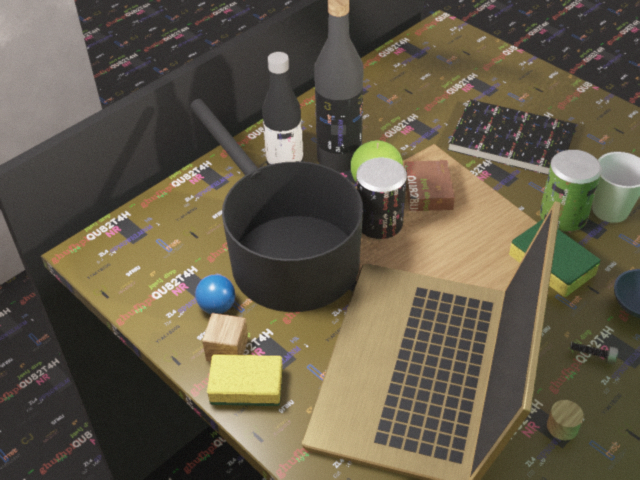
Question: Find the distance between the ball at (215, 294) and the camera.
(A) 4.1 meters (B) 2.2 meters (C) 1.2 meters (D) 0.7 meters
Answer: C

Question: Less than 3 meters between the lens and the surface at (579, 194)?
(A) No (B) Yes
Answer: B

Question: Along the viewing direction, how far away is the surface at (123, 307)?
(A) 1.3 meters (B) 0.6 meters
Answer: A

